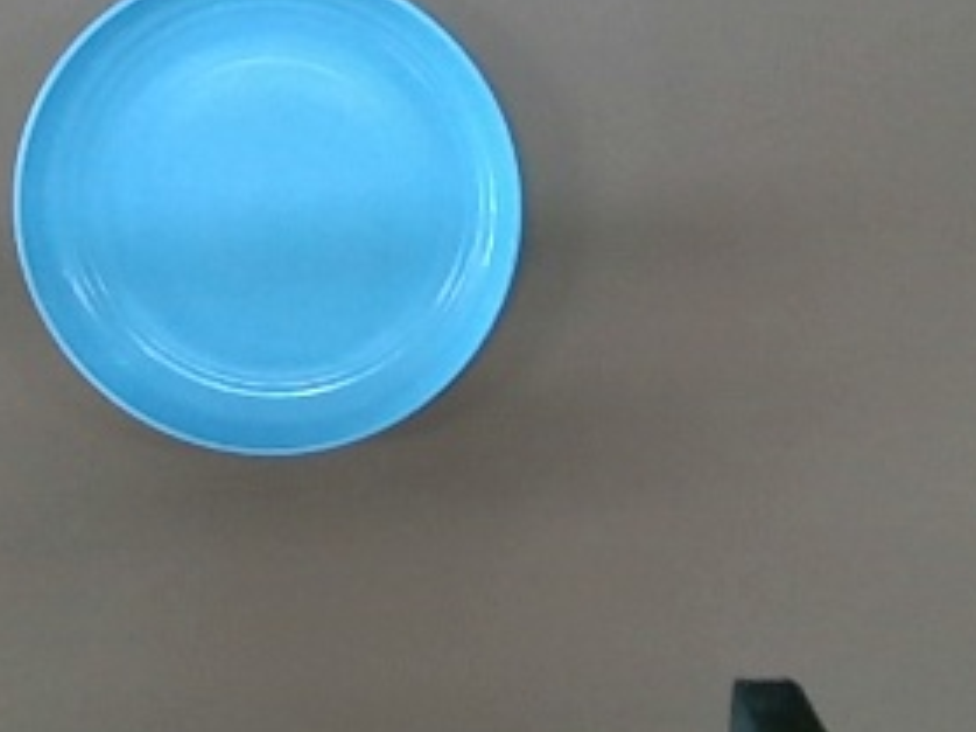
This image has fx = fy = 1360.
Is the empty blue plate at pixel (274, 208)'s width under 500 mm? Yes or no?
Yes.
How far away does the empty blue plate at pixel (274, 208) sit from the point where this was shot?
Maybe 54.7 cm.
